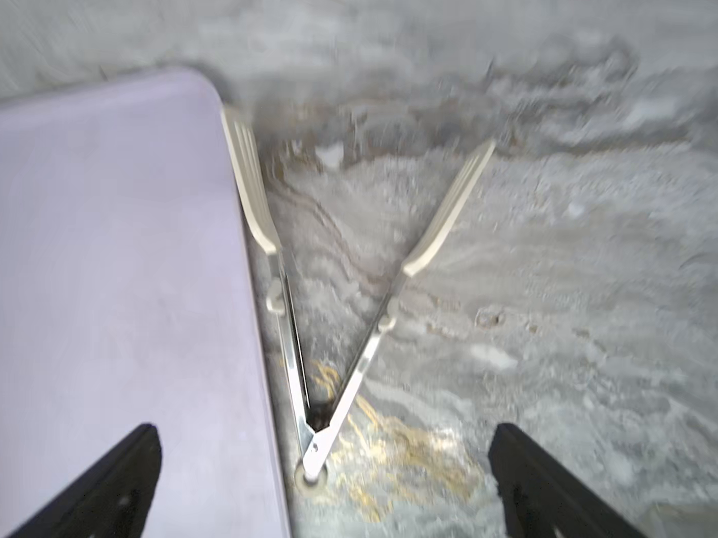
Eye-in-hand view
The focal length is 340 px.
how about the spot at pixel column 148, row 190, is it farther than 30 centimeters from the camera no
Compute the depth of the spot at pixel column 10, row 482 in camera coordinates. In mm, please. about 247 millimeters
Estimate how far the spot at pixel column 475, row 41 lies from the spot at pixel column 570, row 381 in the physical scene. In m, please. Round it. about 0.24 meters
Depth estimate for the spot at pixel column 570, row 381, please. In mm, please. about 258 millimeters
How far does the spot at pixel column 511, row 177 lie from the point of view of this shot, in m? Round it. about 0.25 meters
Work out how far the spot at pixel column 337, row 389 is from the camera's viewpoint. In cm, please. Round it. about 25 centimeters
